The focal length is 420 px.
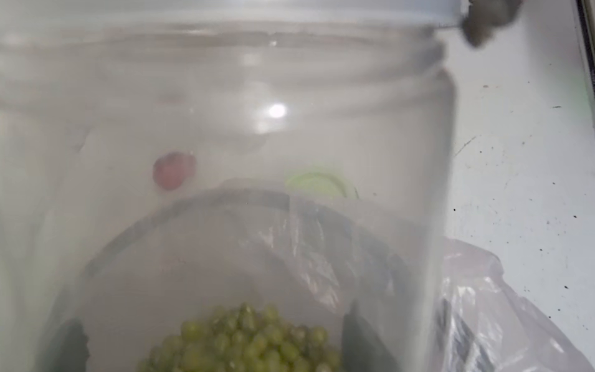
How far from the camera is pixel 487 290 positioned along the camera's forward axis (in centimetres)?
17.0

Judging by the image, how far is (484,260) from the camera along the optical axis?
176 mm

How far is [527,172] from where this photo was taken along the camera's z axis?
0.467 m

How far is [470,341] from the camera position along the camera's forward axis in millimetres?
164

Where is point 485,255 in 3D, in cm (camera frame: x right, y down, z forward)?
(6.7, 2.2, 17.8)

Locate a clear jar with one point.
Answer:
(209,191)

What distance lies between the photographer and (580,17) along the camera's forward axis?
52.7cm

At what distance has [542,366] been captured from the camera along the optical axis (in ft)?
0.518

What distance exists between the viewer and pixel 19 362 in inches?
7.56

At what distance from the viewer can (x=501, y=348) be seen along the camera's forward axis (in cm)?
16.1
